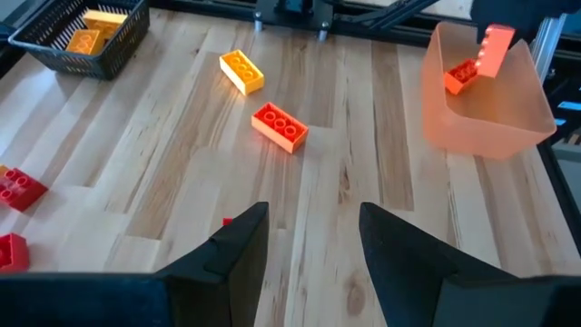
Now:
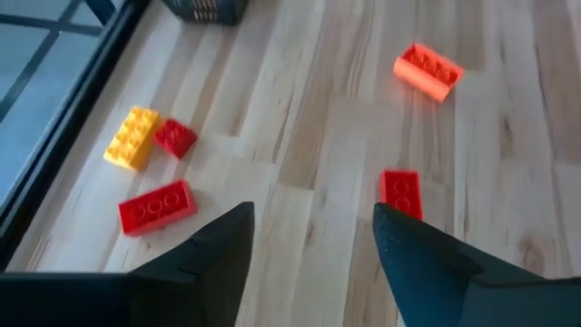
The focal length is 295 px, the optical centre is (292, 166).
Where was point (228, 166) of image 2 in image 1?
[76, 218]
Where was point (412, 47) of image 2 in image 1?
[266, 106]
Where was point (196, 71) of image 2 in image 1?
[61, 122]
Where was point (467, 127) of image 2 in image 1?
[312, 176]
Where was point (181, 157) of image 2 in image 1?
[23, 209]
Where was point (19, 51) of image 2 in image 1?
out of view
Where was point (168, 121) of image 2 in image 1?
[10, 171]
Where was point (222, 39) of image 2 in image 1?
[95, 93]
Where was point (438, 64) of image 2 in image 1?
[286, 121]
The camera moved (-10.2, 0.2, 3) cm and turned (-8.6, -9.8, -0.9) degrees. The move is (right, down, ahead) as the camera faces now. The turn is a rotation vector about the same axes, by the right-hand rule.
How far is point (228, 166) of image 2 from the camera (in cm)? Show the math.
In image 1: (76, 218)
Lens distortion: small
Without the rotation = (76, 218) rotated by (8.6, 9.8, 0.9) degrees = (147, 168)
Shift in x = 147 - 228 = -81 px
Pixels from centre = 147 - 292 = -145 px
Depth = (focal length × move right - pixels from centre × move ahead) / shift = (295 × (-10.2) - (-145) × 3) / (-81) = (-3009 - (-435)) / (-81) = -2574 / (-81) = 31.8 cm
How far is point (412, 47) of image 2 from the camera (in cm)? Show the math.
In image 1: (266, 106)
Lens distortion: small
Without the rotation = (266, 106) rotated by (8.6, 9.8, 0.9) degrees = (318, 58)
Shift in x = 318 - 412 = -94 px
Pixels from centre = 318 - 292 = 26 px
Depth = (focal length × move right - pixels from centre × move ahead) / shift = (295 × (-10.2) - 26 × 3) / (-94) = (-3009 - 78) / (-94) = -3087 / (-94) = 32.8 cm
